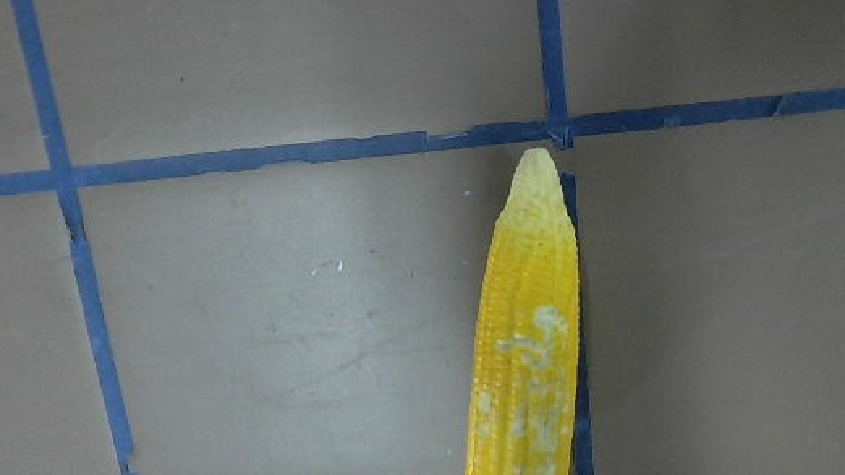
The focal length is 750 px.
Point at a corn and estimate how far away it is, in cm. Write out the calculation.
Position in the image: (526, 336)
Edges: (477, 337), (577, 345)
Size in the image = sqrt((577 - 477)^2 + (345 - 337)^2) = 100 px
True size: about 4.6 cm
Distance = focal length * true size / size in the image = 750 * 4.6 / 100 = 34.5 cm
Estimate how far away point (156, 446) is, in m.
0.400
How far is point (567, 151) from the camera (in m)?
0.360
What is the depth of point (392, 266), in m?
0.375
